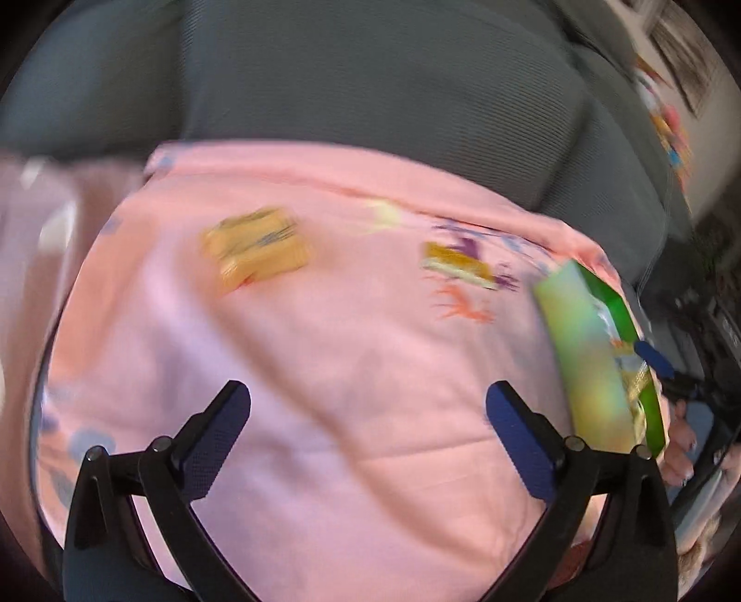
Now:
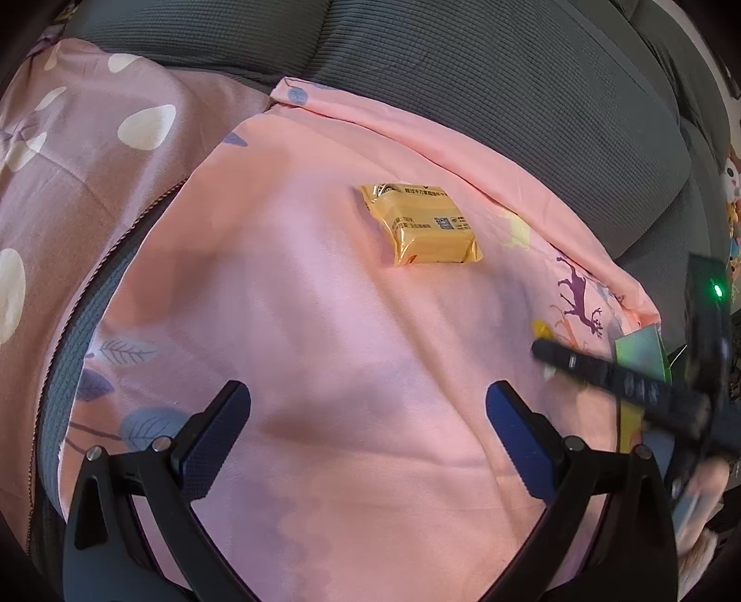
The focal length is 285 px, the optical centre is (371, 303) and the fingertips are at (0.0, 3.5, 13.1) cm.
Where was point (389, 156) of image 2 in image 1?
[240, 191]
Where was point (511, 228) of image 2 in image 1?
[373, 215]
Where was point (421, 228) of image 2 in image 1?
[242, 251]
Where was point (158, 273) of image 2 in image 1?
[75, 338]
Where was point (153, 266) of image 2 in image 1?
[71, 334]
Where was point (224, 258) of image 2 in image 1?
[114, 317]
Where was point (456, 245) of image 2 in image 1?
[287, 253]
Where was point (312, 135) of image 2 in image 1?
[174, 197]
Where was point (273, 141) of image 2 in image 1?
[140, 216]
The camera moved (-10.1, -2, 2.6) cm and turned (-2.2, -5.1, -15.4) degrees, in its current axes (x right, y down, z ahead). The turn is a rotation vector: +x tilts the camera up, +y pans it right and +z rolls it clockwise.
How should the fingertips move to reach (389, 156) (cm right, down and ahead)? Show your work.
Same point in image 1: (240, 191)
Lens distortion: too large to triangulate
Estimated depth: about 25.7 cm
Right of the camera: about 1.9 cm
Down from the camera: about -14.8 cm
From the fingertips = (right, down, depth) - fingertips = (1.9, -14.8, 25.7) - (0.0, 3.5, 13.1) = (1.9, -18.3, 12.6) cm
Would closing now pinch that exact spot? no
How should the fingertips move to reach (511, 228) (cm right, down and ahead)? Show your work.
Same point in image 1: (373, 215)
Lens distortion: too large to triangulate
Estimated depth: about 29.6 cm
Right of the camera: about 16.4 cm
Down from the camera: about -8.8 cm
From the fingertips = (right, down, depth) - fingertips = (16.4, -8.8, 29.6) - (0.0, 3.5, 13.1) = (16.4, -12.3, 16.5) cm
Would closing now pinch that exact spot? no
